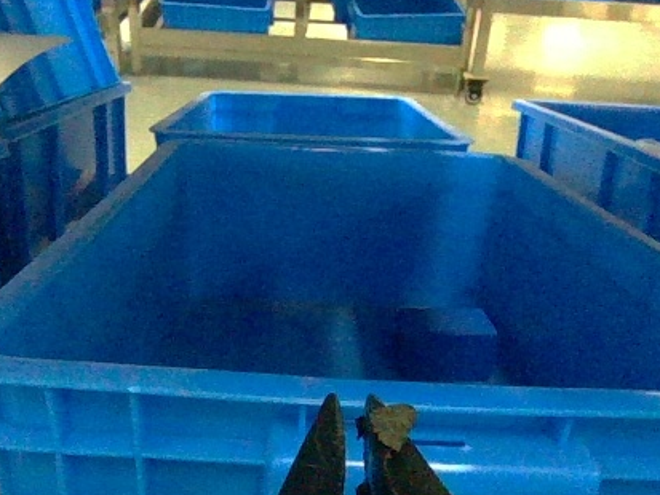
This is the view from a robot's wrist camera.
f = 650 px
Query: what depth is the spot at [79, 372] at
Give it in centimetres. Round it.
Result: 19 centimetres
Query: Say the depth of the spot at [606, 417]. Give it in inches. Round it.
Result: 8 inches
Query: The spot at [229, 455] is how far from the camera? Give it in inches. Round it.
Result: 8 inches
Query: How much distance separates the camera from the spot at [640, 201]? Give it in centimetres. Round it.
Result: 66 centimetres
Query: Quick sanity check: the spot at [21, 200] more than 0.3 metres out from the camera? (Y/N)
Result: Y
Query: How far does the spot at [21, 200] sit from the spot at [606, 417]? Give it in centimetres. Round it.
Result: 58 centimetres
